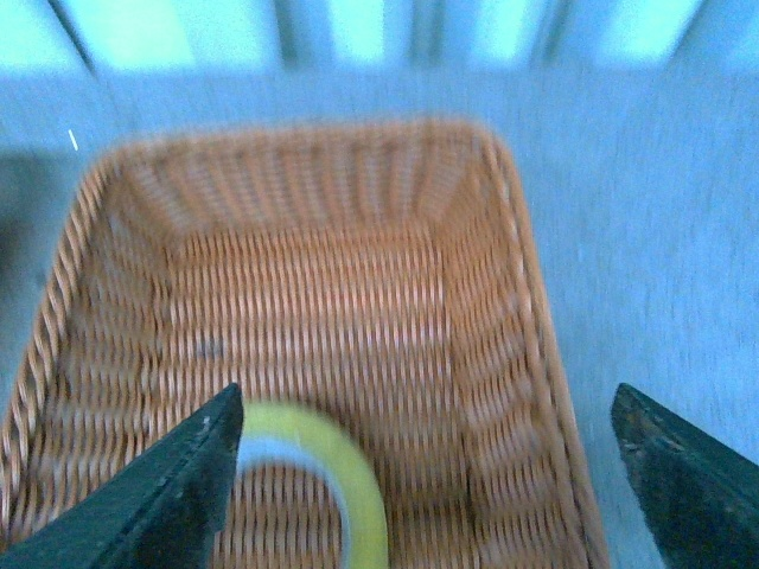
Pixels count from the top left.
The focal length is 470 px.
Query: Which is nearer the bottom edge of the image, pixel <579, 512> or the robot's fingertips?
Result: pixel <579, 512>
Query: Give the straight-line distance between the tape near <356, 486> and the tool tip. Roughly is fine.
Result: 0.10 m
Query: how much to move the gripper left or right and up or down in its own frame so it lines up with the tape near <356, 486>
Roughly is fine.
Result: 0.02 m to the left, 0.09 m down
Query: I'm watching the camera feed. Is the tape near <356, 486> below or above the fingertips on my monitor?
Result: below
